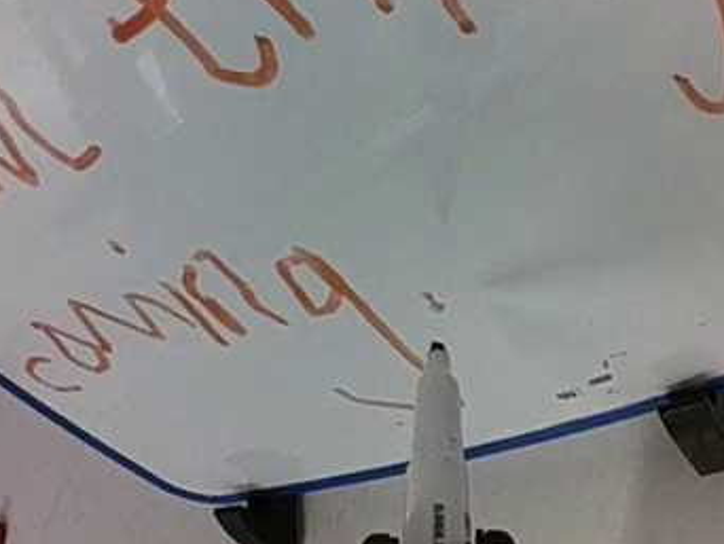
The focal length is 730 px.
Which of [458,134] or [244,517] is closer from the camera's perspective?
[458,134]

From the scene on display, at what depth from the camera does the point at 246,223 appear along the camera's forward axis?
161 mm

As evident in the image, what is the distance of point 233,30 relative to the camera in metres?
0.126

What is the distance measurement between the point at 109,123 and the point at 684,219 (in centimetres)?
12.4

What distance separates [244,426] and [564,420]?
97 mm

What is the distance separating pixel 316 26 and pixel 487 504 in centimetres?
16.3

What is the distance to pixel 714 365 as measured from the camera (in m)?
0.180

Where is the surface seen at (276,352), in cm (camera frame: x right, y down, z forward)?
(-2.3, 2.2, 19.4)

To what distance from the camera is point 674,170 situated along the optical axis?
0.137 meters

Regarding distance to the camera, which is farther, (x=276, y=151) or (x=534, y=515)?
(x=534, y=515)

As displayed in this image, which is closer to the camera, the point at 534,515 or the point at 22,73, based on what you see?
the point at 22,73

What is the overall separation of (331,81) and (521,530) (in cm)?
15.3

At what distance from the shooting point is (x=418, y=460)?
116 millimetres

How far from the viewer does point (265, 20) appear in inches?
4.88

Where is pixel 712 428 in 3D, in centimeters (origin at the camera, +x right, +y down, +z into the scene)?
(9.2, 4.4, 17.7)

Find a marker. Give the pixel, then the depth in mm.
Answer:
(437, 477), 111 mm

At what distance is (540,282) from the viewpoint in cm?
16.4

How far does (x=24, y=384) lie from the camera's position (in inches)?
8.84
